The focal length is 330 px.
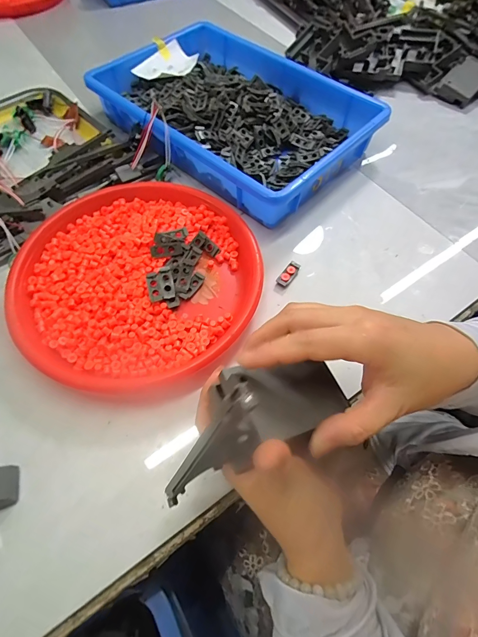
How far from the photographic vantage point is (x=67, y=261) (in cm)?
36.3

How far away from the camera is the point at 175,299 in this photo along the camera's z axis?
1.153ft

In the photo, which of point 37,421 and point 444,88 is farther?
point 444,88

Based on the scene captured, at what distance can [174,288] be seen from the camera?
354 millimetres

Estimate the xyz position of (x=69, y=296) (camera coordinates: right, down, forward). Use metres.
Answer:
(-0.177, -0.023, 0.342)

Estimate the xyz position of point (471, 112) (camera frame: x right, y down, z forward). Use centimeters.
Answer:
(39.1, -34.6, 54.8)

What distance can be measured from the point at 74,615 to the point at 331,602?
18.9 cm

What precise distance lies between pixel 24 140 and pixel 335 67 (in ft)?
1.607

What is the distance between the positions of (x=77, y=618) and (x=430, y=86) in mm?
824

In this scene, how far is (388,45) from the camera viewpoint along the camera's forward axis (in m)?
0.553

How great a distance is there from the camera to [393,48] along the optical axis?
0.558 meters

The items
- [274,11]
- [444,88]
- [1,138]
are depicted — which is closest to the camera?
[1,138]

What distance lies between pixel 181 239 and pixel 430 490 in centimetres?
34.9

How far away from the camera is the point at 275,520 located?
0.206 metres

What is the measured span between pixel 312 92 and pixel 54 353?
0.510m

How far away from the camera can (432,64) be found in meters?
0.552

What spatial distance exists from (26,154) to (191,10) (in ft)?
1.843

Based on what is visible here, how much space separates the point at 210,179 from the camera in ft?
1.401

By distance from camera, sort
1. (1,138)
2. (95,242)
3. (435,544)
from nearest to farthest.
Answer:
(435,544) < (95,242) < (1,138)

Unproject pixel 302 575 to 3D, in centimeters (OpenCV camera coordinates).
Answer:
(4.0, 16.3, 20.8)

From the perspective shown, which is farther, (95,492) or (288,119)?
(288,119)

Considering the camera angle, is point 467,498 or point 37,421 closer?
point 467,498

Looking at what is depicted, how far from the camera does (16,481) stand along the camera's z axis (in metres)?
0.272
